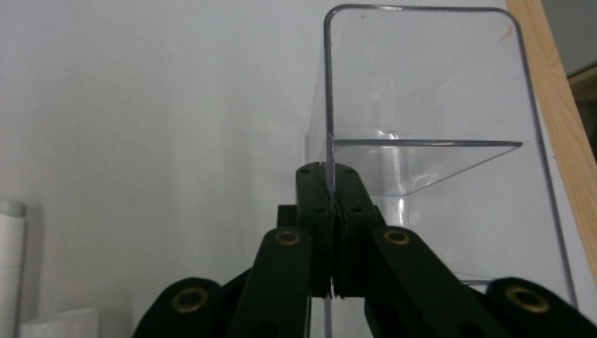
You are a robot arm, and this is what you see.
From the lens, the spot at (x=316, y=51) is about 21.0 centimeters away.
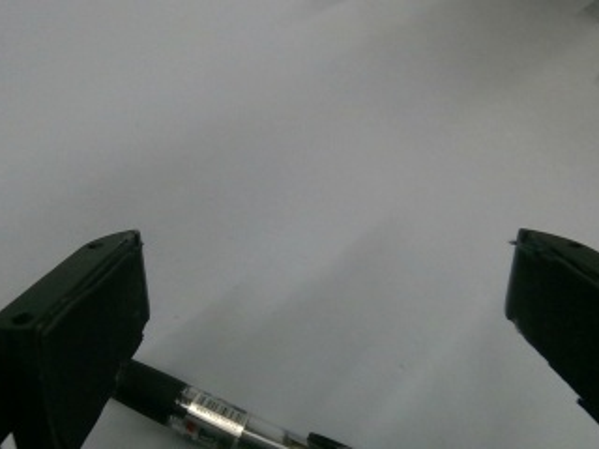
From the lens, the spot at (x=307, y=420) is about 11.5 centimeters away.
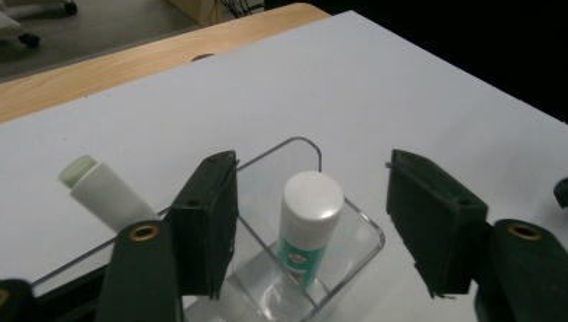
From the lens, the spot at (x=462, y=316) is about 20.4 centimeters away.
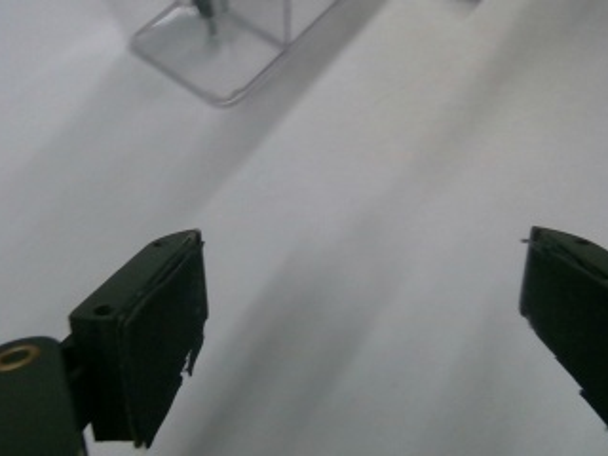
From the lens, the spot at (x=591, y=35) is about 19.7 centimeters away.
